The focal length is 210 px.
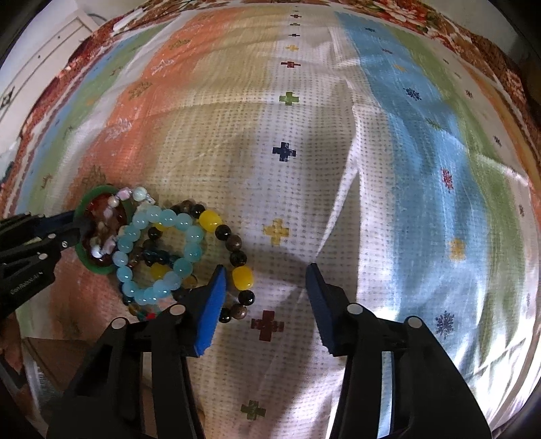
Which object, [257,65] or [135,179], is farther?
[257,65]

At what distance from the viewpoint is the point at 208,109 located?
0.160m

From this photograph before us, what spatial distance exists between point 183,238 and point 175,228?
0.40 inches

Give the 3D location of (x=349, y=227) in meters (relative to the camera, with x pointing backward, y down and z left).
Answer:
(-0.119, 0.003, -0.048)

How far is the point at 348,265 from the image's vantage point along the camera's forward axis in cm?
11.3

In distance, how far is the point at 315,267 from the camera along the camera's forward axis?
10.7 cm

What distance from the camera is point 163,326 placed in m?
0.066

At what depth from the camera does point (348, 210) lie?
12.2 cm

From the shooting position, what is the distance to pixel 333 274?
0.372 ft

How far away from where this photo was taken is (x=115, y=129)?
173 millimetres

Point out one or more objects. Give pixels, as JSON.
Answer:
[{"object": "white cabinet", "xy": [34, 61]}]

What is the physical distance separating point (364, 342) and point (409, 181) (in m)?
0.120

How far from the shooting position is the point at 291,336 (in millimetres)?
105

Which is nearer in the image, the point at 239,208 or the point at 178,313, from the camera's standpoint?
the point at 178,313

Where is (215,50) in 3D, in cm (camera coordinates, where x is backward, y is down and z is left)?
(-20.1, -22.9, 7.3)

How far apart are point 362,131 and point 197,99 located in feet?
0.497

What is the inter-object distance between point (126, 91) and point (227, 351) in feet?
1.083
